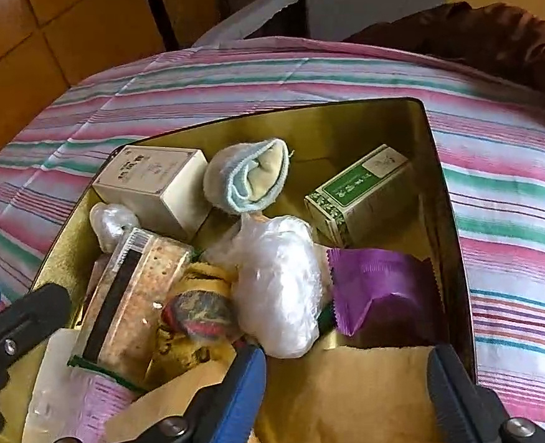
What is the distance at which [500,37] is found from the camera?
1.058 ft

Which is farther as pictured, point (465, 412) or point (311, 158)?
point (311, 158)

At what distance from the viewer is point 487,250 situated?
0.701 ft

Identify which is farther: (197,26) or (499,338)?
(197,26)

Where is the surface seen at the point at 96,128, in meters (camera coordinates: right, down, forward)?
(-0.272, -0.142, 0.528)

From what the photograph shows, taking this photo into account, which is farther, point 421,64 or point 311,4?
point 311,4

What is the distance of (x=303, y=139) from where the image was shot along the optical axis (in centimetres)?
30.3

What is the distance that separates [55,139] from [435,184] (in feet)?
1.990

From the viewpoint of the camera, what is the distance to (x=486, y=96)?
32.5 centimetres

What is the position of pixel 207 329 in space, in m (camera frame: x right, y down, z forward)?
(-0.033, 0.051, 0.177)

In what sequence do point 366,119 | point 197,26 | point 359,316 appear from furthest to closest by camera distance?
point 197,26 > point 366,119 > point 359,316

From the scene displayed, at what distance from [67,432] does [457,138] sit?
35.2cm

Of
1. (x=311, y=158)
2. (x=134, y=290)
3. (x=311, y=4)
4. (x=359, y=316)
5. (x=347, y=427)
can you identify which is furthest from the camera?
(x=311, y=4)

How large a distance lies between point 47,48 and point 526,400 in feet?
3.710

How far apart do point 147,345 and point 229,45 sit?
20.76 inches

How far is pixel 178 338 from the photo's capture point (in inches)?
6.89

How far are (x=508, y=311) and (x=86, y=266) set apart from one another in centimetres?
31.2

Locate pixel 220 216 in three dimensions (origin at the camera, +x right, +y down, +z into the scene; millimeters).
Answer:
(-42, -4, 302)

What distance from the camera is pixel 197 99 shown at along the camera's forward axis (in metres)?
0.475

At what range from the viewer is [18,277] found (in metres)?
0.347

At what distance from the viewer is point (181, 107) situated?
47.3 centimetres

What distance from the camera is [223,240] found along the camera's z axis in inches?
10.23

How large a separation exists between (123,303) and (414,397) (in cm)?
17.2
